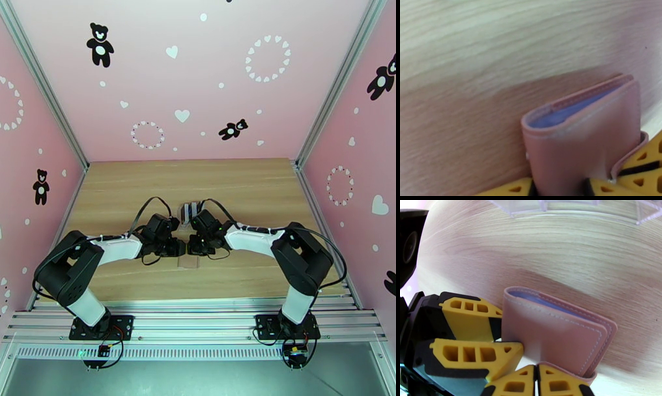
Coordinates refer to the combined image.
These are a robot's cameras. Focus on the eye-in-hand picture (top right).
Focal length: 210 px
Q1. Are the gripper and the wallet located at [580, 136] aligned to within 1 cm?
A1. no

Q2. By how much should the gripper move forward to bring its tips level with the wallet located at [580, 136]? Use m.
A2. ~0.006 m

